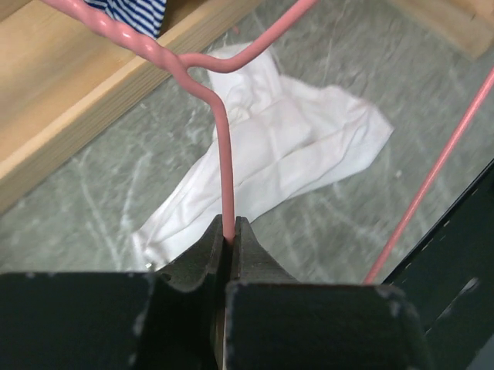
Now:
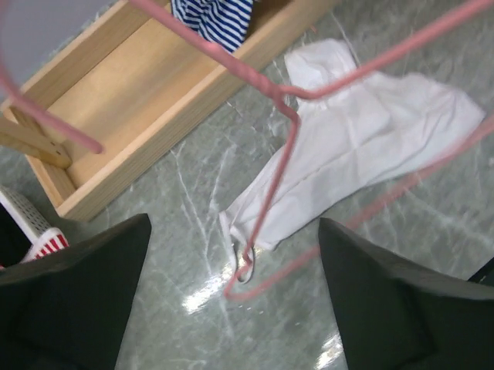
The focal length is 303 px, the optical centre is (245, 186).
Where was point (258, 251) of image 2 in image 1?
hidden
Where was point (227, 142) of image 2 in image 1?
[140, 149]
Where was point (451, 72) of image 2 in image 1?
[365, 86]
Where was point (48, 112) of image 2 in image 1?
out of view
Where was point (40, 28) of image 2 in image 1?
out of view
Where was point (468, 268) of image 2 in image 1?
[378, 276]
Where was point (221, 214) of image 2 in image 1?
[134, 234]
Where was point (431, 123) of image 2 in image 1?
[348, 136]
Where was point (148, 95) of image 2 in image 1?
[42, 90]
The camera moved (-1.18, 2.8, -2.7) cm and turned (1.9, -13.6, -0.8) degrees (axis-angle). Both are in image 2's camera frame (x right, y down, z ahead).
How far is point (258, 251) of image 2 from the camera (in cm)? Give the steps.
Same point in image 1: hidden, so can't triangulate
Depth ~ 38.4 cm
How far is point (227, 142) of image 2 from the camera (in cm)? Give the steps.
Same point in image 1: (140, 149)
Lens distortion: small
Without the rotation = (140, 149) rotated by (-1.9, 13.6, 0.8) degrees = (216, 160)
Disparity in y = 160 - 142 = 18 px
Pixels from centre = 160 - 186 = -26 px
Depth = (focal length * move down - pixels from centre * move ahead) / disparity = (303 * 2.8 - (-26) * (-2.7)) / 18 = (848.4 - 70.2) / 18 = 778.2 / 18 = 43.2 cm
